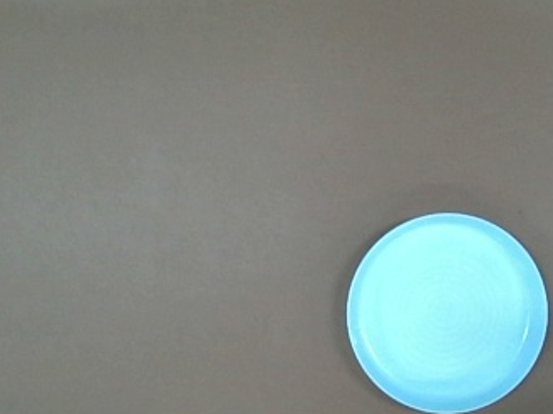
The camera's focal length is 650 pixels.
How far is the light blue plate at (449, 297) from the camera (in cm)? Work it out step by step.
True size: about 18.6 cm
Edge pixels: (447, 213), (447, 413)
Apparent size = 413 - 213 = 200 px
Distance from the camera = focal length * true size / apparent size = 650 * 18.6 / 200 = 60.5 cm
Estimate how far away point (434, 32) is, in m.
0.617
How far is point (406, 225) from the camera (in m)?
0.601
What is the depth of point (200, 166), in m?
0.617
